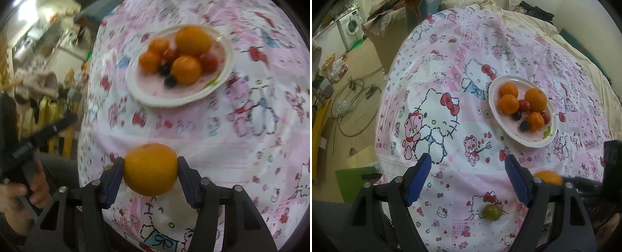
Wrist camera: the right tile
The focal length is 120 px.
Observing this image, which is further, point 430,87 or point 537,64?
point 537,64

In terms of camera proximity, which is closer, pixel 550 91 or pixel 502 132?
pixel 502 132

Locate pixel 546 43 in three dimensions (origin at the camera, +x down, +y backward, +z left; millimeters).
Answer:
(-425, -412, -415)

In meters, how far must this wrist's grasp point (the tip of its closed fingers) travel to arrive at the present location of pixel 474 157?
0.073

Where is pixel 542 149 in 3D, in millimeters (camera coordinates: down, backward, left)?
(57, -228, -169)

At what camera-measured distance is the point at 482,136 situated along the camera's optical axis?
213 millimetres

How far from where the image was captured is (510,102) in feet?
0.747

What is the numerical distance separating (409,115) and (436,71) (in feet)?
0.379

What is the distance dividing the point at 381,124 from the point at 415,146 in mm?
133

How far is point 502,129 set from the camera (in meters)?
0.232

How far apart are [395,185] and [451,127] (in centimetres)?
14.8

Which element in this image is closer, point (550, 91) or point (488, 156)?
point (488, 156)

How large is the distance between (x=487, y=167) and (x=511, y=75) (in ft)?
0.766

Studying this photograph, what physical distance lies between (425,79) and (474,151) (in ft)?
0.574

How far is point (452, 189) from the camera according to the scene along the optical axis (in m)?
0.160

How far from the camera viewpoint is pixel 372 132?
63.4 cm

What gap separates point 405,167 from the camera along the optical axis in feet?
0.520

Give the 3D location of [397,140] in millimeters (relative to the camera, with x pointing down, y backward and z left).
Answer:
(29, -184, 124)

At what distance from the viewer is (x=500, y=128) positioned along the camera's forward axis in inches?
9.16

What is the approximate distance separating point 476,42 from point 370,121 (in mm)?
844

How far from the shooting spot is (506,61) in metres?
0.329

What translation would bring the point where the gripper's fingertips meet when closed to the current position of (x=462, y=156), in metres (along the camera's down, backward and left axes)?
(0.018, -0.062, 0.007)

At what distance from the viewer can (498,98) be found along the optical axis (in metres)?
0.259

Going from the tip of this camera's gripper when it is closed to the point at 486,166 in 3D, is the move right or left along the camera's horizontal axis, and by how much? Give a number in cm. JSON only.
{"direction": "right", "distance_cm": 3.2}

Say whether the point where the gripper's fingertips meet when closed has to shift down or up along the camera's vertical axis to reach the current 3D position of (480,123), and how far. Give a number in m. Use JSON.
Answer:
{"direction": "up", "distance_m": 0.036}

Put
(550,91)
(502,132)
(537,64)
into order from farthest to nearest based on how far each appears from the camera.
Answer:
(537,64) > (550,91) > (502,132)

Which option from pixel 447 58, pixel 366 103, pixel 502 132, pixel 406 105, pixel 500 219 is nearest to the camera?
pixel 500 219
